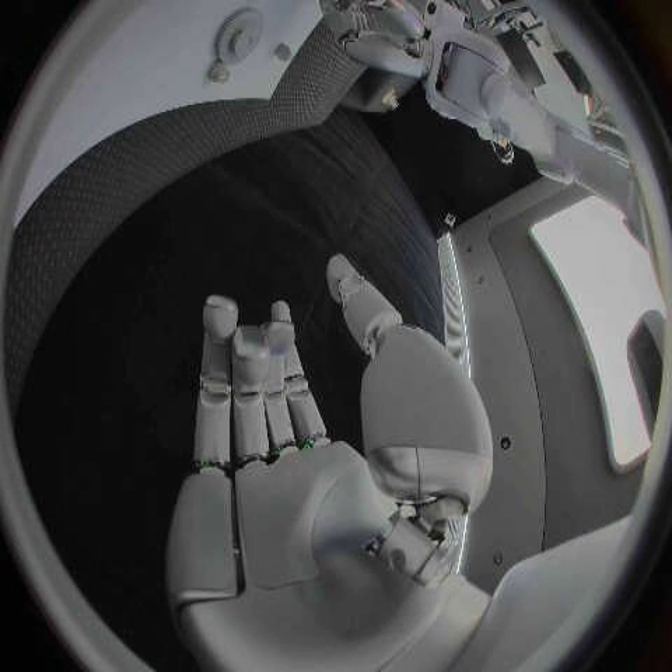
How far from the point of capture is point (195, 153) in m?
0.188

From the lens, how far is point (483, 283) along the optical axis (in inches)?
75.29

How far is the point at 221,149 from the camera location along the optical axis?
0.785ft
